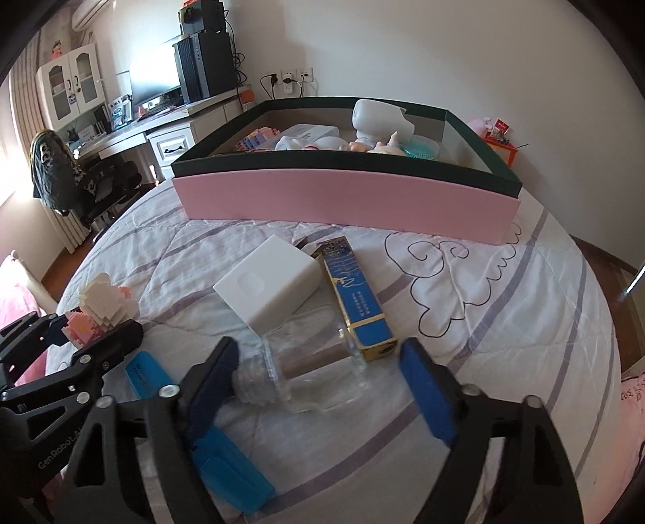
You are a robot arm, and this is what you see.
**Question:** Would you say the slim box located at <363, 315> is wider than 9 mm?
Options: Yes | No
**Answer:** Yes

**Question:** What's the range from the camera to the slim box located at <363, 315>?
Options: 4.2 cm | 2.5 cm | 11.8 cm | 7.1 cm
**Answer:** 11.8 cm

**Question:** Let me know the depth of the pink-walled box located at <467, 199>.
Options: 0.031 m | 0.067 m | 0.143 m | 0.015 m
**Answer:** 0.143 m

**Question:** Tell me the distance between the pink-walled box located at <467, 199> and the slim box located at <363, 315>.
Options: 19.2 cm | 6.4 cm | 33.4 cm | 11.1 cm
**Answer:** 11.1 cm

